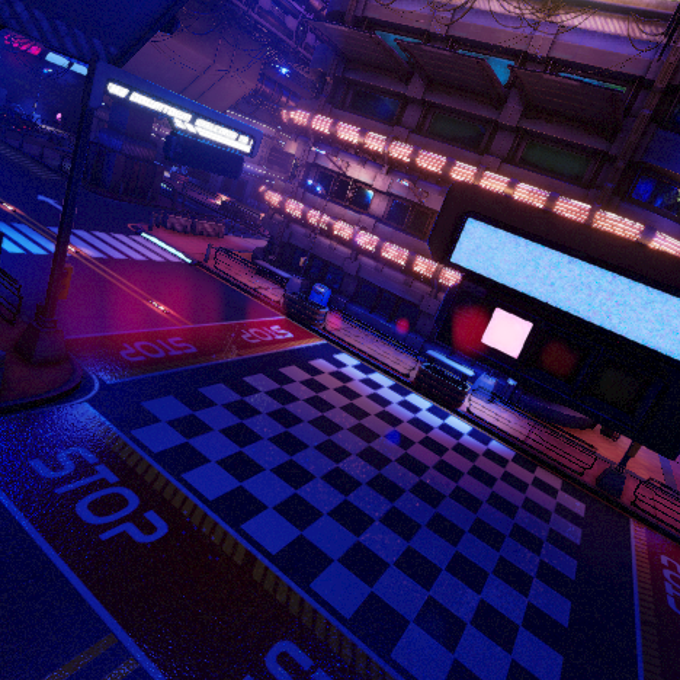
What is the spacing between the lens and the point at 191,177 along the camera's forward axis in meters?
56.0

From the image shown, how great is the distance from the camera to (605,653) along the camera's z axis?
9.64 metres

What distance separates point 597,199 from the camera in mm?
18461

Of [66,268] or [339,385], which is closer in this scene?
[66,268]

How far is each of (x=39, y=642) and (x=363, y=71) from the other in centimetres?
2538

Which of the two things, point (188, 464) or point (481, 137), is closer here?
point (188, 464)

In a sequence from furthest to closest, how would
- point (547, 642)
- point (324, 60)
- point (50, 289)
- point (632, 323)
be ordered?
point (324, 60) → point (50, 289) → point (547, 642) → point (632, 323)

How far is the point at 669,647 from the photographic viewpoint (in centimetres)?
1040

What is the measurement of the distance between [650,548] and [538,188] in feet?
47.7

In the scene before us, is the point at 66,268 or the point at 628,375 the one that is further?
the point at 66,268

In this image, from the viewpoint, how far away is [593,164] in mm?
19118

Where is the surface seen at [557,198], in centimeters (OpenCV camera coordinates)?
(918, -599, 1874)

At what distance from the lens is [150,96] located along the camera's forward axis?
11415 mm

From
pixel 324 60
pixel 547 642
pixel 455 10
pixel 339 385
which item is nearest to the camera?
pixel 547 642

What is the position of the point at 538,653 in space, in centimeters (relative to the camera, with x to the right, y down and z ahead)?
(393, 614, 910)

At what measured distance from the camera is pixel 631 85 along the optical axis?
18.1 metres

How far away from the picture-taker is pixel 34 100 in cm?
5450

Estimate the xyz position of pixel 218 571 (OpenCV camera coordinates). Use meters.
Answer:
(-2.10, 4.07, 8.55)

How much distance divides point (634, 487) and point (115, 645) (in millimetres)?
18182

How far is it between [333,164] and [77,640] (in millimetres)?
23248

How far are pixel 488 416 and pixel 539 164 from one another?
38.2ft

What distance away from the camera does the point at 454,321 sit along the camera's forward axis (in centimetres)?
497

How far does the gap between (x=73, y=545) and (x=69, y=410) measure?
4.00 m
